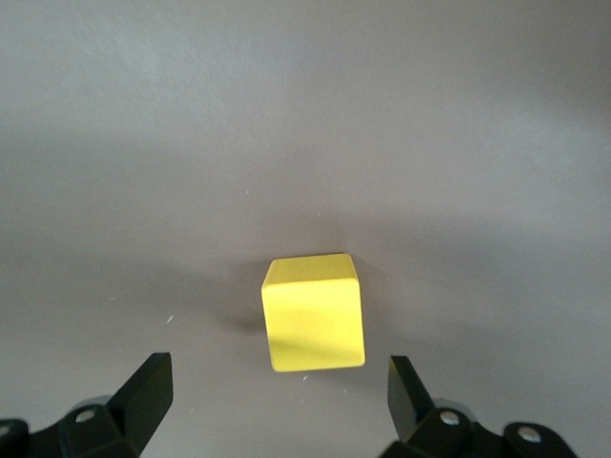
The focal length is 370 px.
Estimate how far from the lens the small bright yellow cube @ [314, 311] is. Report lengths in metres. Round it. 0.19 metres
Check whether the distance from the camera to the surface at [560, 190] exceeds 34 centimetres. no
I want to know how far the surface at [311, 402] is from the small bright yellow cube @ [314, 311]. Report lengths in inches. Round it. 4 inches
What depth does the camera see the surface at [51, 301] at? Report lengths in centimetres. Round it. 24 centimetres
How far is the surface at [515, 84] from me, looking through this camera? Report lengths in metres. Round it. 0.21 metres
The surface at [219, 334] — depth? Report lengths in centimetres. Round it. 24 centimetres
